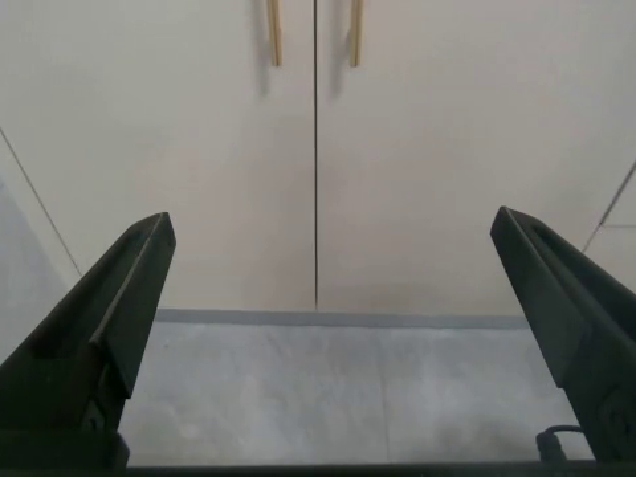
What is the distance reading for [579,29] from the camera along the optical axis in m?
0.398

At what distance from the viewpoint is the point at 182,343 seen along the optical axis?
741 mm

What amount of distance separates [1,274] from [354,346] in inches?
20.85

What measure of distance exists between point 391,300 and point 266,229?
0.741 feet

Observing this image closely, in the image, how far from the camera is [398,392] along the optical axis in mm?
694

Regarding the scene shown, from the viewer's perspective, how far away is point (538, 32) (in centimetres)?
39.8

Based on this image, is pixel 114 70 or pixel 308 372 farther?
pixel 308 372

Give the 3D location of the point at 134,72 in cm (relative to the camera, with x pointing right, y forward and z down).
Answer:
(-17.8, 41.2, -16.1)

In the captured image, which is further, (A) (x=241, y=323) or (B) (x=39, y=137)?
(A) (x=241, y=323)

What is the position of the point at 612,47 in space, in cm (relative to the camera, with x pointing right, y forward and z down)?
(27.4, 40.9, -17.8)

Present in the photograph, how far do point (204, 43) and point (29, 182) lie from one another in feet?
0.949

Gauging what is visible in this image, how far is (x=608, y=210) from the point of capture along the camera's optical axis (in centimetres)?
54.7

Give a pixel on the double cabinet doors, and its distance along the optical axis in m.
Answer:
(316, 133), 0.460 m

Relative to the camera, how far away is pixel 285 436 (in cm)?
65.3

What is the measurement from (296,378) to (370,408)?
0.419 ft

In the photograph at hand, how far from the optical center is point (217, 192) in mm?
507

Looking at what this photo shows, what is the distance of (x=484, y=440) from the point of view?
2.153 ft
